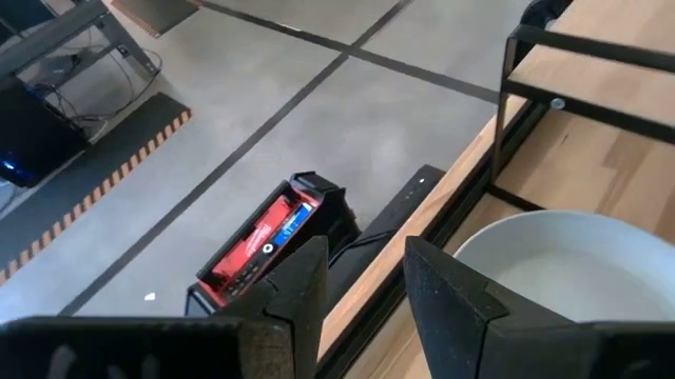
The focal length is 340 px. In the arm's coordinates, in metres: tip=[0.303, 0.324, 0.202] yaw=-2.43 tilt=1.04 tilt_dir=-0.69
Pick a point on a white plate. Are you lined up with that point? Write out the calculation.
White plate: at (589, 266)
Spot straight below the gripper: (428, 371)
Gap right in the image ~ 0.140 m
Gap up in the image ~ 0.068 m
Image right, in the arm's axes = (cos(yaw), sin(yaw)) = (cos(-2.43), sin(-2.43)) = (-0.757, -0.653)
Image up, in the arm's axes = (-sin(yaw), cos(yaw)) = (0.653, -0.757)
Move = gap right * image right + gap up * image up = 0.140 * (-0.757, -0.653) + 0.068 * (0.653, -0.757) = (-0.062, -0.143) m
Target = tip + move = (0.303, 0.324) + (-0.062, -0.143) = (0.241, 0.181) m
Length of the move = sqrt((-0.062)**2 + (-0.143)**2) = 0.156 m
Lined up (within 0.02 m)? 0.156 >= 0.02, so no
